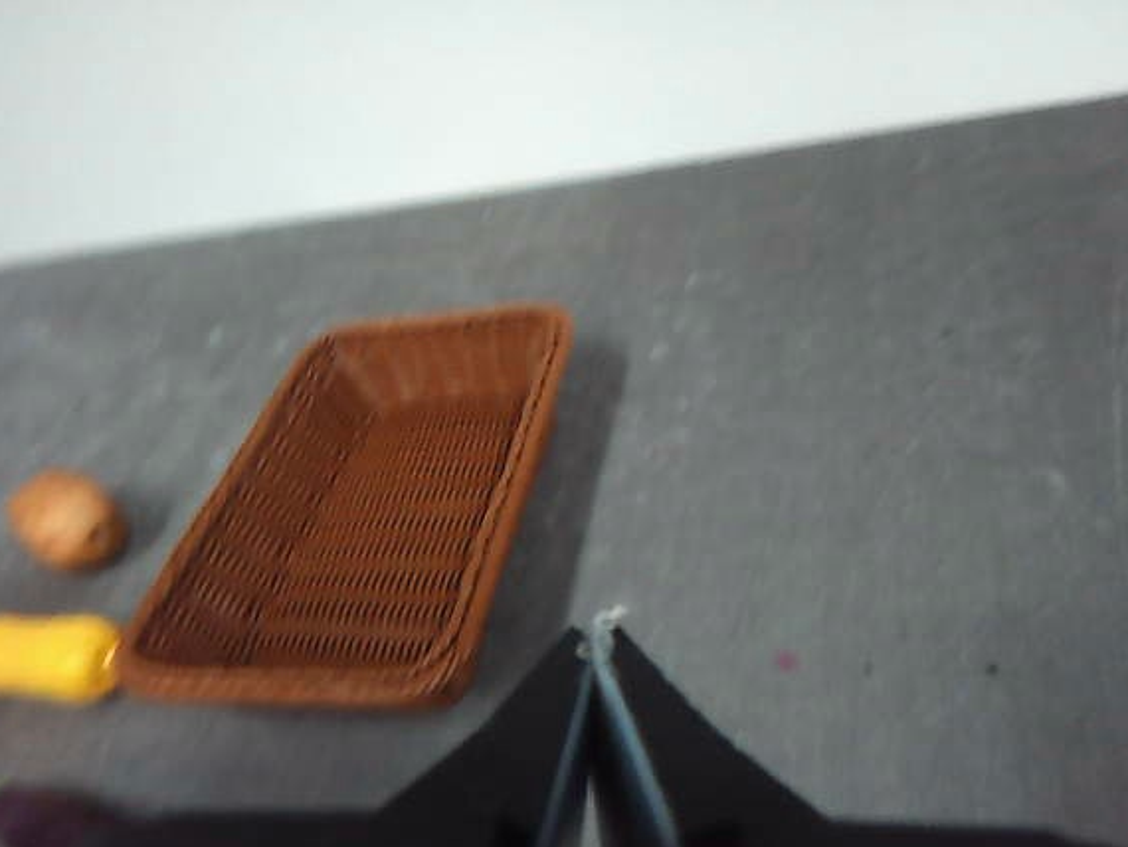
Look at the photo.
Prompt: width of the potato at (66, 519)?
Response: I'd say 2.8 in.

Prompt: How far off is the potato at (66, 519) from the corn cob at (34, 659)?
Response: Best guess: 4.0 in.

